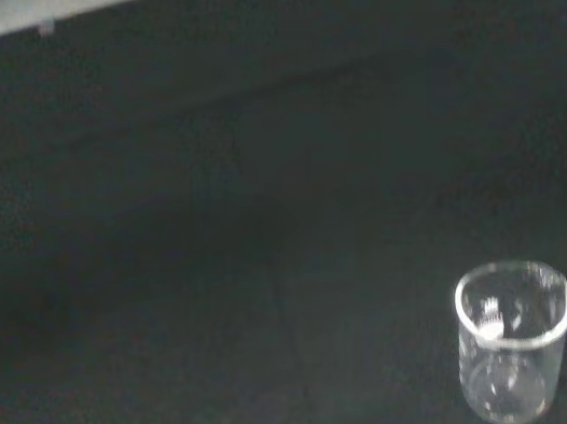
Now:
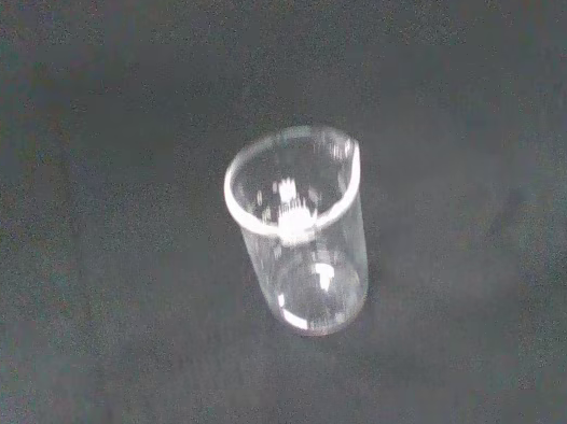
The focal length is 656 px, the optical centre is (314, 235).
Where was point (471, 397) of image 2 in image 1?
out of view
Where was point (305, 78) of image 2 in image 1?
[472, 201]
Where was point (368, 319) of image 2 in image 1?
[552, 418]
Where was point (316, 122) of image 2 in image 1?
[486, 240]
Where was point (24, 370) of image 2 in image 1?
out of view
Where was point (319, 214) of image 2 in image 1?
[516, 326]
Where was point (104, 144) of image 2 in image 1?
[303, 248]
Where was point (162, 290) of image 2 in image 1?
[367, 377]
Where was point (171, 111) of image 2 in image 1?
[358, 223]
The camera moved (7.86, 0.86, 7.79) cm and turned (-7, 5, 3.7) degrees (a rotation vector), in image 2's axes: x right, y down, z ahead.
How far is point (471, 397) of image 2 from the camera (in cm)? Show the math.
Same point in image 1: out of view, so can't triangulate
Depth ≈ 27.8 cm
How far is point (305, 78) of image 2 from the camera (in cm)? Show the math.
Same point in image 1: (472, 201)
Lens distortion: small
With the camera's turn undone = (472, 201) rotated by (7, -5, -3.7) degrees = (409, 113)
Shift in x = 409 - 305 = 104 px
Pixels from centre = 409 - 314 = 95 px
Depth = (focal length · move right - pixels from centre · move ahead) / shift = (656 · 7.86 - 95 · 7.79) / 104 = (5156.16 - 740.05) / 104 = 4416.11 / 104 = 42.5 cm
